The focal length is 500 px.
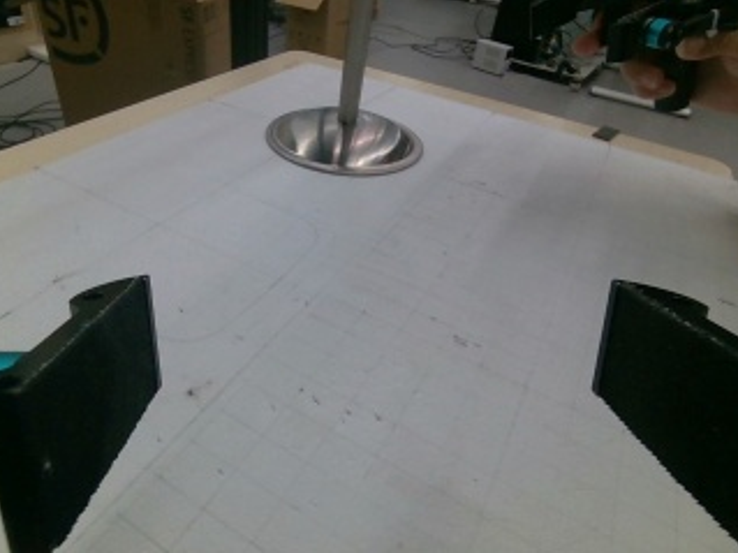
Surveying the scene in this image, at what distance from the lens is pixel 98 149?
0.406m

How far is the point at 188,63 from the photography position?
4.741 ft

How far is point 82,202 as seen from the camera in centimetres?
34.2

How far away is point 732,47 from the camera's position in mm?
339

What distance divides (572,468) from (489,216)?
0.709 feet

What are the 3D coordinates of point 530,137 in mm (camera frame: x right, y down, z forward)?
(171, -148, 550)

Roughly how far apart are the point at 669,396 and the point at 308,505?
158mm

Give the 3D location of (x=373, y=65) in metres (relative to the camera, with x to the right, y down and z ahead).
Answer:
(0.021, -1.193, 2.847)

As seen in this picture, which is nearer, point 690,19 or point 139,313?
point 139,313

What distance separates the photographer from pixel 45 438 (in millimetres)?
58

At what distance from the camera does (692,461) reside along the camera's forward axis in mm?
76

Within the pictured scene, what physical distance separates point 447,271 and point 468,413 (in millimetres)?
113

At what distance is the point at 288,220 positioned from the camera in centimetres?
36.0

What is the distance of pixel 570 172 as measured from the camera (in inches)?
19.35

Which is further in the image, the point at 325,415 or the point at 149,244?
the point at 149,244

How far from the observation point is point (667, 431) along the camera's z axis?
0.265 feet

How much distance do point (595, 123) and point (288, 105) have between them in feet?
7.832

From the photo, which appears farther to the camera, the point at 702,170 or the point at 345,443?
the point at 702,170

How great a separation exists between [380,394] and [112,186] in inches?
10.30

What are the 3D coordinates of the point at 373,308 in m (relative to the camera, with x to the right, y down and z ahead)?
(0.002, 0.019, 0.299)

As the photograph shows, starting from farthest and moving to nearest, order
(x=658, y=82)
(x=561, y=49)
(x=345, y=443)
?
(x=561, y=49), (x=658, y=82), (x=345, y=443)

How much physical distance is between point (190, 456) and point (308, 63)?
1.906 feet

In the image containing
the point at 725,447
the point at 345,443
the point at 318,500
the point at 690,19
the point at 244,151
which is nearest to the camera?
the point at 725,447
